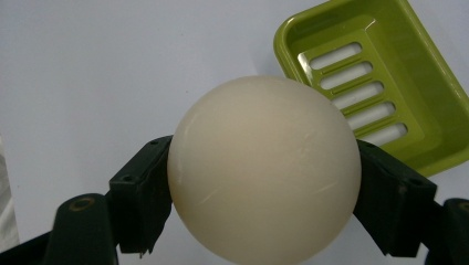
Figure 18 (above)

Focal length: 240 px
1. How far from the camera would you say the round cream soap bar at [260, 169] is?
About 75 mm
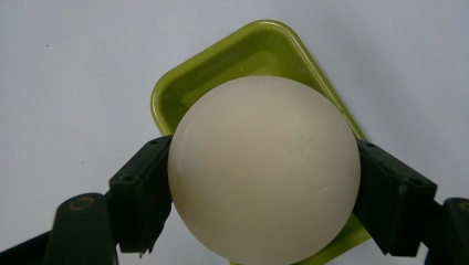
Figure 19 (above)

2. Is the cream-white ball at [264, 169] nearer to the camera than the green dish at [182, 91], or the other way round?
The cream-white ball
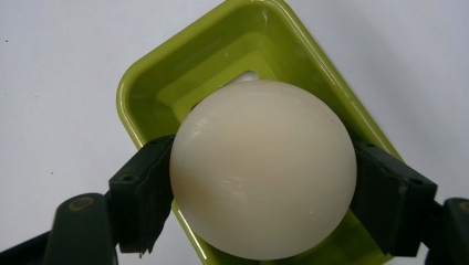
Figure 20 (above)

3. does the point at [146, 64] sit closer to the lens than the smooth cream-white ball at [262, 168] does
No
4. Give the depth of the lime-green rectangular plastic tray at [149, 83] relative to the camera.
About 116 mm
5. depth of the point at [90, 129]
About 150 mm
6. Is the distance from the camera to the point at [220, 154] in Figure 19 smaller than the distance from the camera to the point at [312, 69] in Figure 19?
Yes
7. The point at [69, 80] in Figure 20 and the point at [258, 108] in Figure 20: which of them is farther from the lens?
The point at [69, 80] in Figure 20
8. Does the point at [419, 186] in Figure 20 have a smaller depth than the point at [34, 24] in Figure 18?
Yes
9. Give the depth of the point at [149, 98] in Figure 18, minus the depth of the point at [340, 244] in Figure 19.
80 mm
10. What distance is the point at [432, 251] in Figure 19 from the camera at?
About 63 mm
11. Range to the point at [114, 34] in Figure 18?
About 211 mm
